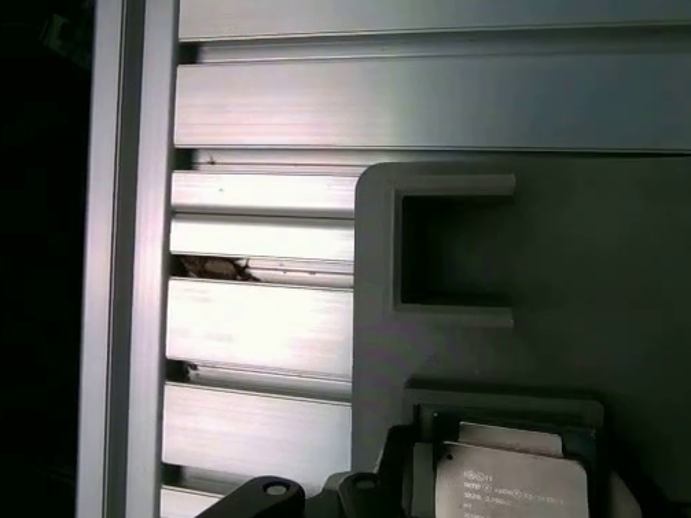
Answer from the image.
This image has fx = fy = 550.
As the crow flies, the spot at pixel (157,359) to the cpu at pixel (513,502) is thirteen centimetres.
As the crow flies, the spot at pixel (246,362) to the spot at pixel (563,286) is eleven centimetres.
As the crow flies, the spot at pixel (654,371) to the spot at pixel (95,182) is twenty centimetres.
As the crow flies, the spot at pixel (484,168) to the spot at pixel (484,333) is five centimetres.
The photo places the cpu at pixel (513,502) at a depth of fifteen centimetres.
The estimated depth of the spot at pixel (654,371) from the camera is sixteen centimetres.
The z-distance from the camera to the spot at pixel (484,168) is seventeen centimetres.
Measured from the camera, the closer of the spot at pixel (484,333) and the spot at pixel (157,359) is the spot at pixel (484,333).
